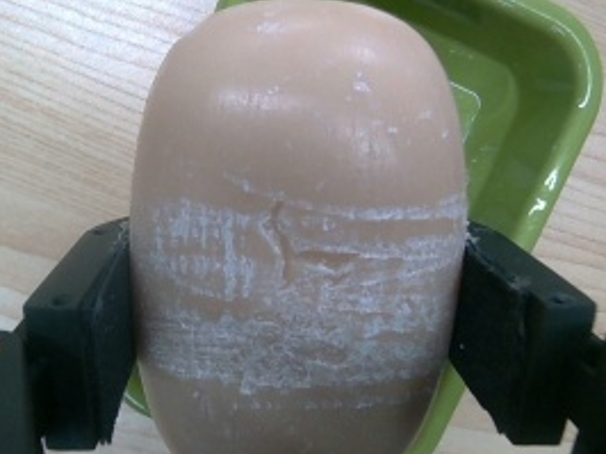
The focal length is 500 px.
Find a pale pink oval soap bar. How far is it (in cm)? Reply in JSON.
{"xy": [299, 192], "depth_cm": 6.9}
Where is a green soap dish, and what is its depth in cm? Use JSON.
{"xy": [529, 67], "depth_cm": 12.9}
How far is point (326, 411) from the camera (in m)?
0.077
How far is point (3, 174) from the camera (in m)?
0.150
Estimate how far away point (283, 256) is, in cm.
7.1
